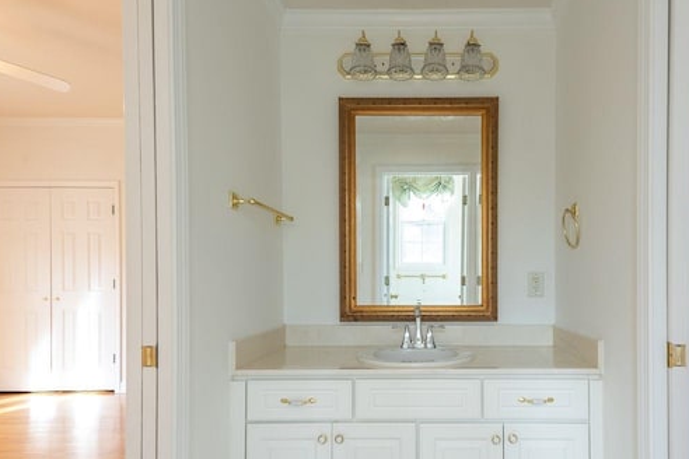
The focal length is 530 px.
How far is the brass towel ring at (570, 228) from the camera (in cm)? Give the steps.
Edge pixels: (570, 204), (574, 249)
Physical size ≈ 18.7 cm
Apparent size = √((574 - 570)² + (249 - 204)²) = 45 px
Depth = focal length · physical size / apparent size = 530 · 18.7 / 45 = 220.2 cm
